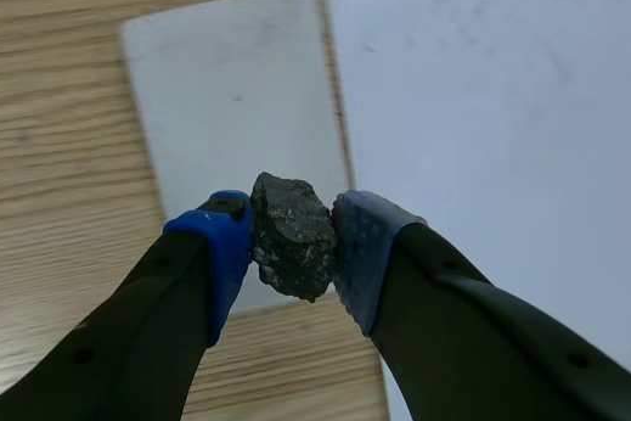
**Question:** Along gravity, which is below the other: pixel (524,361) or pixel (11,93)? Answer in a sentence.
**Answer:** Pixel (11,93) is lower.

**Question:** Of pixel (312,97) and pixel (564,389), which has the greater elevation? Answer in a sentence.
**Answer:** Pixel (564,389) is higher.

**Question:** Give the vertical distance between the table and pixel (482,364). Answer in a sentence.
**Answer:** It's 0.092 metres up.

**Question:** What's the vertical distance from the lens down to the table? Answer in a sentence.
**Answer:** The camera is at 0.169 metres.

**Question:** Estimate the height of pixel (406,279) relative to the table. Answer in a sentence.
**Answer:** Its height is 0.066 metres.

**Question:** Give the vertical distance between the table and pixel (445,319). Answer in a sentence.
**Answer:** It's 0.081 metres up.

